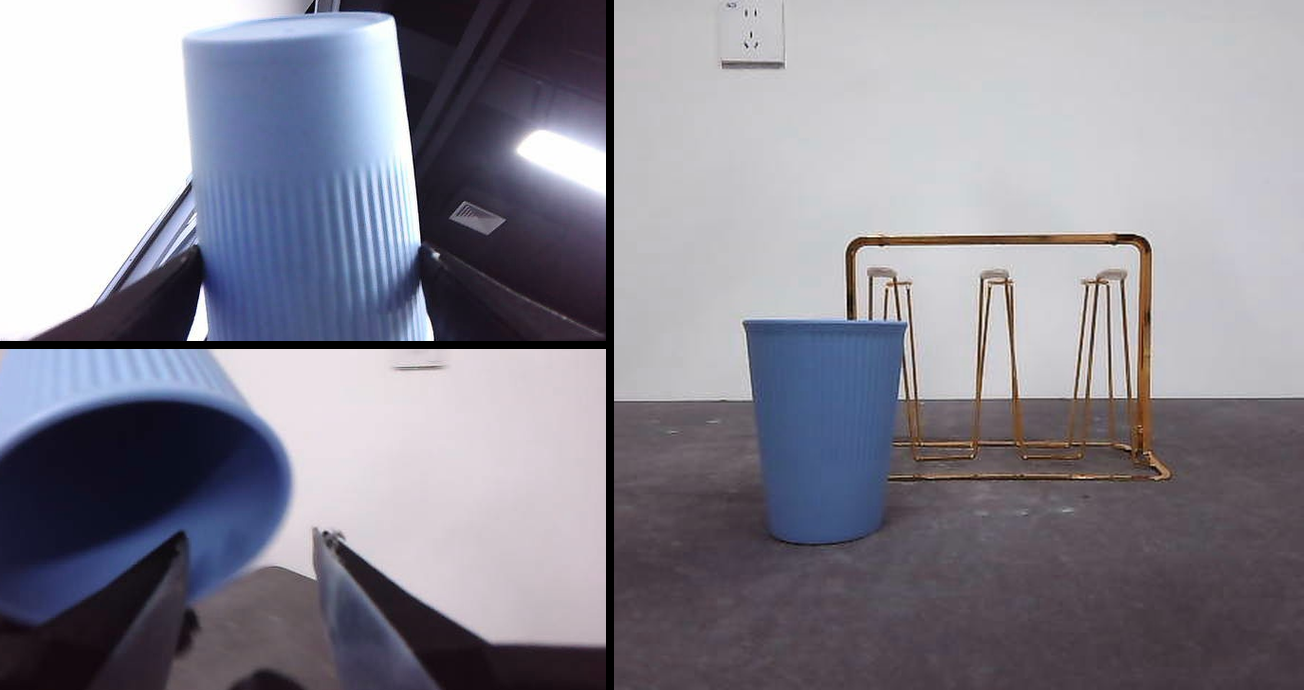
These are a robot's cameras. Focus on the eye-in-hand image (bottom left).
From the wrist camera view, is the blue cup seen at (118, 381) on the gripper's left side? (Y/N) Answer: Y.
